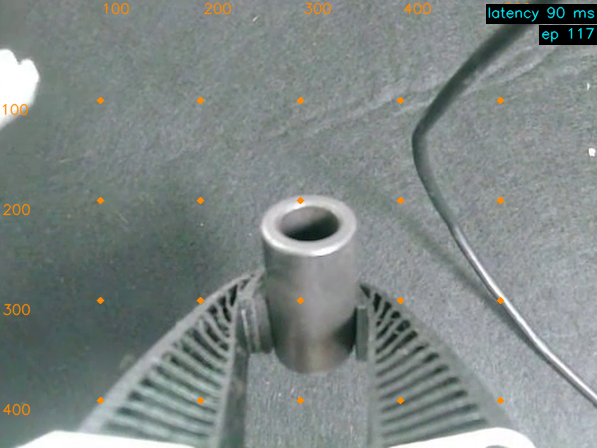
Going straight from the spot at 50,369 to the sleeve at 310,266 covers 5.9 inches.
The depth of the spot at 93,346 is 8.3 inches.
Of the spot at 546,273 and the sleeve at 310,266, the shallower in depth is the sleeve at 310,266.
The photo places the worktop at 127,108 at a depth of 8.9 inches.
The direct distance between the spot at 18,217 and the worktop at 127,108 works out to 2.4 inches.
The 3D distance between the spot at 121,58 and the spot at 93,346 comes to 4.8 inches.
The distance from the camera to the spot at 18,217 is 8.7 inches.
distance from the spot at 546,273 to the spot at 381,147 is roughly 3.1 inches
